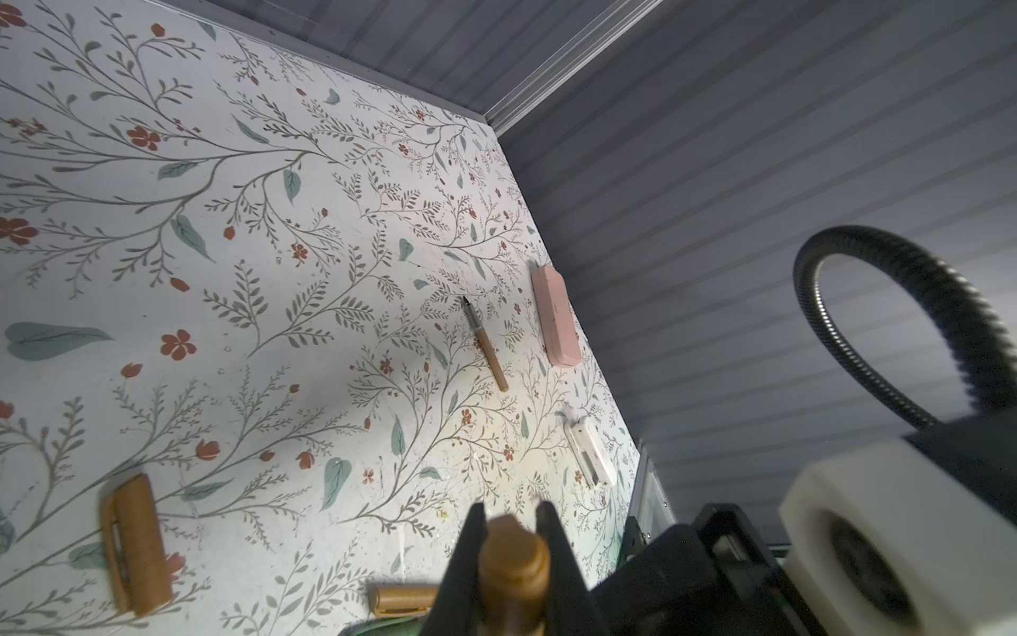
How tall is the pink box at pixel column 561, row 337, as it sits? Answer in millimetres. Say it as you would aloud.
Thirty millimetres
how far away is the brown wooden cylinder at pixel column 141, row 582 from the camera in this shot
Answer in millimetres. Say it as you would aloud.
One hundred sixty-one millimetres
